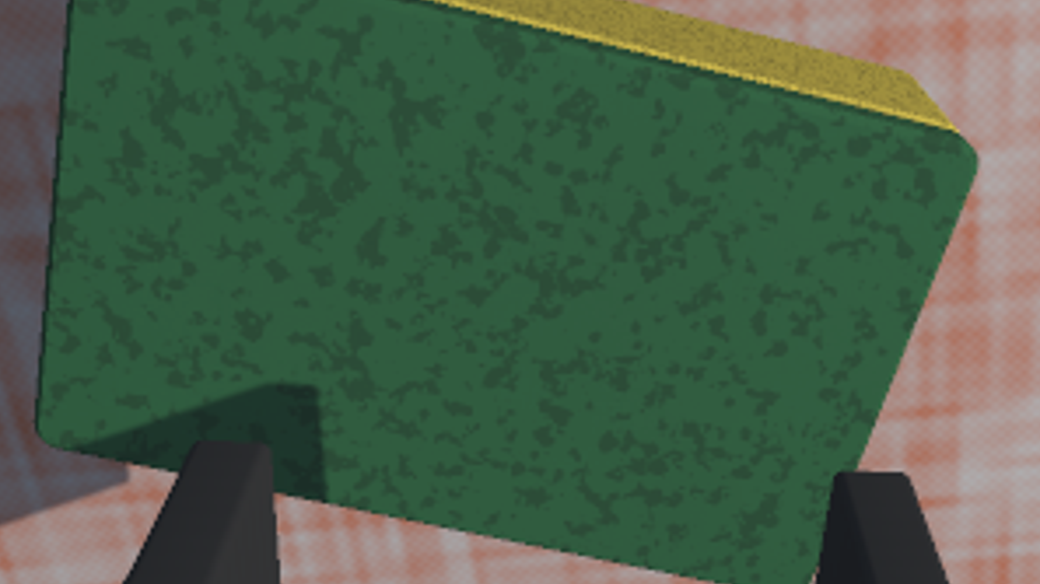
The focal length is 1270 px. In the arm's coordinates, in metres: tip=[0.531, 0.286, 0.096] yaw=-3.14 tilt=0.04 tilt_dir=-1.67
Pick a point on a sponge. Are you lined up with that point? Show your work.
Sponge: pixel (477, 243)
Spot straight below the gripper: (559, 307)
Error right in the picture: about -0.011 m
Error up in the picture: about 0.008 m
Picture right, in the arm's axes = (cos(yaw), sin(yaw)) = (cos(-3.14), sin(-3.14)) = (-1.000, -0.002)
Picture up, in the arm's axes = (-sin(yaw), cos(yaw)) = (0.002, -1.000)
Move = error right * picture right + error up * picture up = -0.011 * (-1.000, -0.002) + 0.008 * (0.002, -1.000) = (0.011, -0.008) m
Goal = tip + move = (0.531, 0.286) + (0.011, -0.008) = (0.542, 0.278) m
Length of the move = sqrt(0.011^2 + (-0.008)^2) = 0.014 m
Lined up (within 0.02 m)? 0.014 < 0.02, so yes
